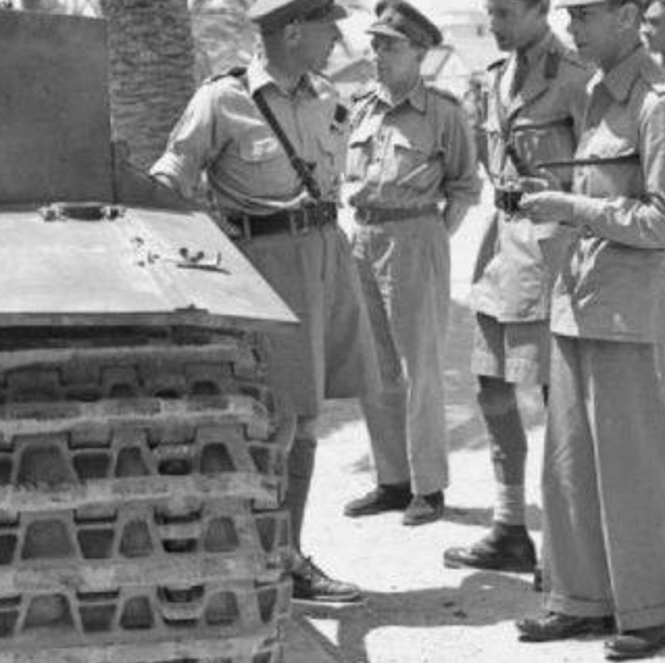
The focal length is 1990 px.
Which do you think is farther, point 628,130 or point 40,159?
point 628,130

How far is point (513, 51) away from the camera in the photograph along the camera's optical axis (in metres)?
6.53

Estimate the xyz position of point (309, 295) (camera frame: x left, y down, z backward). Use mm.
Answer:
(73, -115, -6299)

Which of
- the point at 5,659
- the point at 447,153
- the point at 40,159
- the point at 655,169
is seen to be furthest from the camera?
the point at 447,153

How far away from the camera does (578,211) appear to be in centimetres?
550

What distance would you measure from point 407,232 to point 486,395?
3.10 feet

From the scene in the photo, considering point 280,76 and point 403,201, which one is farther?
point 403,201

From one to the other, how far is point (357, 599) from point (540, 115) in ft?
5.38

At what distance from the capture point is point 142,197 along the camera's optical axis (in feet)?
14.9

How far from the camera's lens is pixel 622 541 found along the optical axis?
569 centimetres

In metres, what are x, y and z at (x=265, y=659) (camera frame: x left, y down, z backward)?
(0.13, 0.63, -3.83)

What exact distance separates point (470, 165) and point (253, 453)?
3749mm

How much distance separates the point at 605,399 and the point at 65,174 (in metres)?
1.89

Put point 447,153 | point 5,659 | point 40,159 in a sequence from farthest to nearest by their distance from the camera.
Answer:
point 447,153, point 40,159, point 5,659

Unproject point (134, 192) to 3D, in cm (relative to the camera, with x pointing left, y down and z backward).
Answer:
(45, -32, -454)

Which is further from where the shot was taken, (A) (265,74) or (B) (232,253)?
(A) (265,74)

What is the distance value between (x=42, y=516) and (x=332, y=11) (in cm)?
304

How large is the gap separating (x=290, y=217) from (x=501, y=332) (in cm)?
87

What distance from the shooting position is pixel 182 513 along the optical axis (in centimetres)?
367

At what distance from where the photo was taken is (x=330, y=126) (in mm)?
6435

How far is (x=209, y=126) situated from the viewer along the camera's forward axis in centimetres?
626

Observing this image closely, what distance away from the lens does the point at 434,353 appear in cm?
752

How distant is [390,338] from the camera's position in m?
7.58
